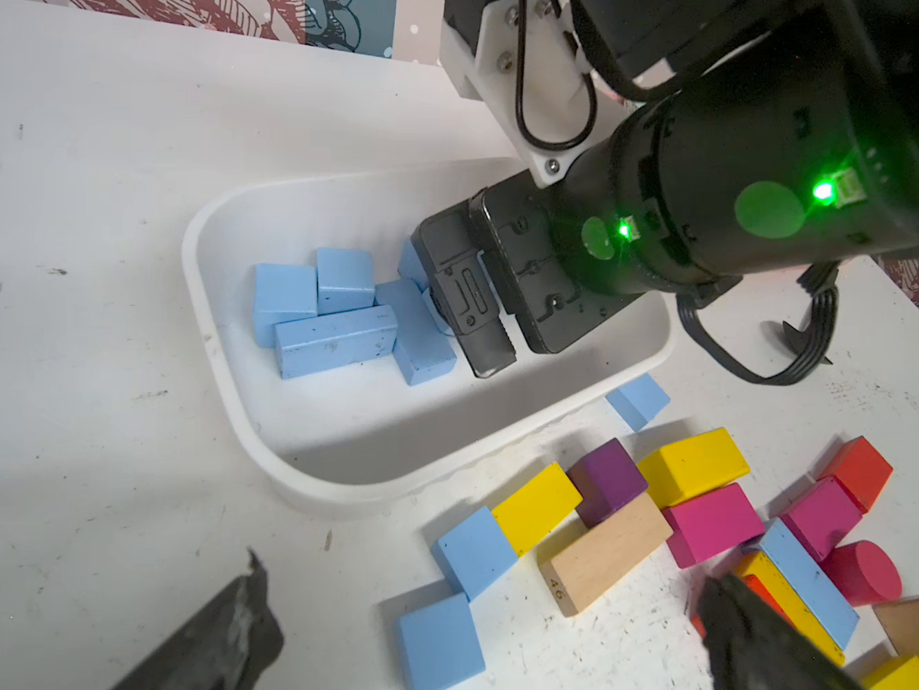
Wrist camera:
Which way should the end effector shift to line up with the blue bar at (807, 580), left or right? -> Confirmed: right.
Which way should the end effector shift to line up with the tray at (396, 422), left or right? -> Confirmed: left.
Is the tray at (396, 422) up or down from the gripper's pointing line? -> Move down.
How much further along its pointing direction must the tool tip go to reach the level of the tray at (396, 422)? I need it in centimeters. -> 14.2cm from the fingertips.
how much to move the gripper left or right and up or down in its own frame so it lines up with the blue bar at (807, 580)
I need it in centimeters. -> The gripper should go 18.6cm right and 14.8cm down.
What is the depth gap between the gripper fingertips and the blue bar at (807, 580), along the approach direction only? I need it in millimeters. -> About 112mm along the axis.
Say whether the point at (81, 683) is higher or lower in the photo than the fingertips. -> In the photo, the point at (81, 683) appears lower than the fingertips.
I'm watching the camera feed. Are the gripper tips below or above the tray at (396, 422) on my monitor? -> The gripper tips appear below the tray at (396, 422) in the camera image.
